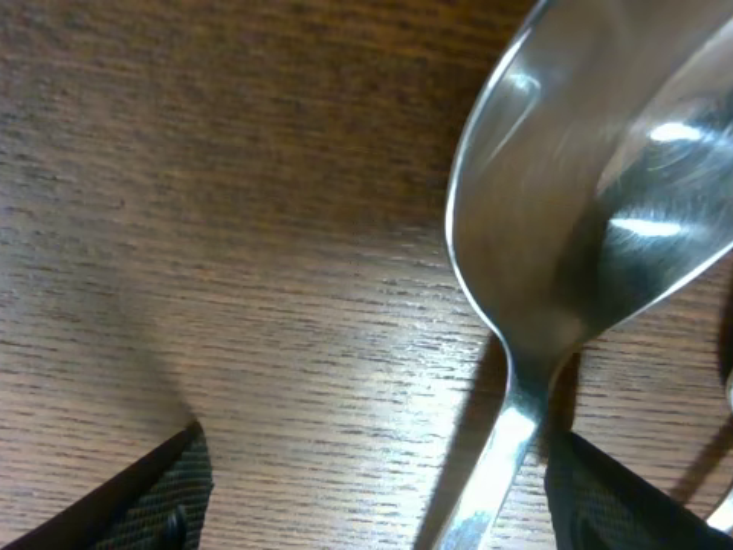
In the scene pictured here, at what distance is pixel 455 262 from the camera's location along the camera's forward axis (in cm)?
7.3

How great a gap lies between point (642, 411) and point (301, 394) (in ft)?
0.209

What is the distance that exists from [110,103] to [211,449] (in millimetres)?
66

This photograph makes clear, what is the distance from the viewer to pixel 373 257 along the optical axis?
7.6 cm

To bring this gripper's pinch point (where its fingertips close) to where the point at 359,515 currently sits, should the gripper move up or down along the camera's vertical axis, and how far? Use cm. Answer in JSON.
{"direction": "down", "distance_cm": 1.8}

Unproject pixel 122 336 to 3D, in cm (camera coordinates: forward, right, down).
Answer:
(8.4, -4.1, 1.0)

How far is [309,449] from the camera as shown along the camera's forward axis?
3.82 inches

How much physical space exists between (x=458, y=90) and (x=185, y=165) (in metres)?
0.038

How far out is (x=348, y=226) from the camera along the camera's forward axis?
0.073 meters

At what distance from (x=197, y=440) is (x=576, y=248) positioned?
7.3cm

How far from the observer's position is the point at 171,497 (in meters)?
0.079

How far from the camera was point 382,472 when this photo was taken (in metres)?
0.100

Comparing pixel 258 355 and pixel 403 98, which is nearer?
pixel 403 98

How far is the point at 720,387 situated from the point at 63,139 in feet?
0.376

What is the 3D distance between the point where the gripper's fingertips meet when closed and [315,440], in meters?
0.011

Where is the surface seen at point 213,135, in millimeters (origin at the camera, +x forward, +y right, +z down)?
(67, -21, -19)

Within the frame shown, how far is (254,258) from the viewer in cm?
7.6

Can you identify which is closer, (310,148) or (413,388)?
(310,148)

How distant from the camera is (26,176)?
0.229 feet

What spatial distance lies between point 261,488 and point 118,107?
0.253 feet

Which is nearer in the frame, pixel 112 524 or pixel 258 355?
pixel 112 524

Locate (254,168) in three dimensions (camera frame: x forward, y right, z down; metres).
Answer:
(0.069, -0.016, -0.015)

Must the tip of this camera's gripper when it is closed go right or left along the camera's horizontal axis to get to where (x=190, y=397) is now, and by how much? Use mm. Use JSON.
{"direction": "left", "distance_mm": 33}

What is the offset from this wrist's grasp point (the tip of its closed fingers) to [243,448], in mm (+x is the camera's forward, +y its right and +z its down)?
(2, -25, -1)

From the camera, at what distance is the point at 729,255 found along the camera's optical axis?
2.97 inches
